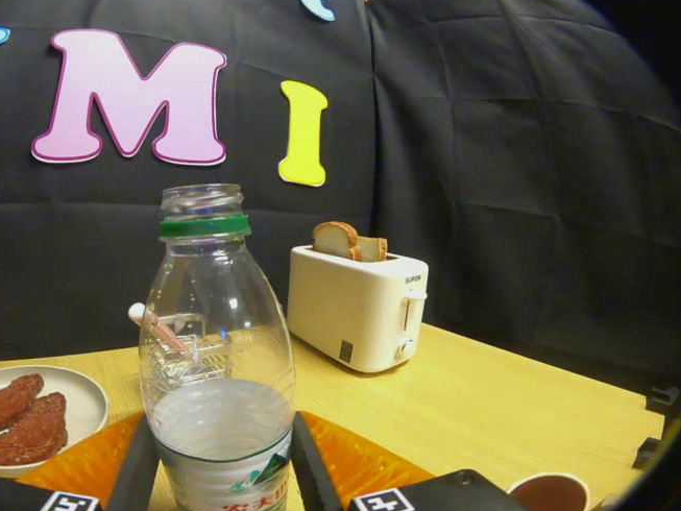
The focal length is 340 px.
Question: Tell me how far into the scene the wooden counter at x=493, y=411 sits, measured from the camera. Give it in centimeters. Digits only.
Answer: 35.4

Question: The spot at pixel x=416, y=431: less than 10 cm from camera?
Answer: No

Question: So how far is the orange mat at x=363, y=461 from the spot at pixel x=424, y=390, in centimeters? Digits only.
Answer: 33.4

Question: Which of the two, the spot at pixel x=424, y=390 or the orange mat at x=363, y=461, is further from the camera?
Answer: spot at pixel x=424, y=390

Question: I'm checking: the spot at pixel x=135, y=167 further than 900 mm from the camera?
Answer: No

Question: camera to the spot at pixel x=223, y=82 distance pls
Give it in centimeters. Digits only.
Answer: 56.4

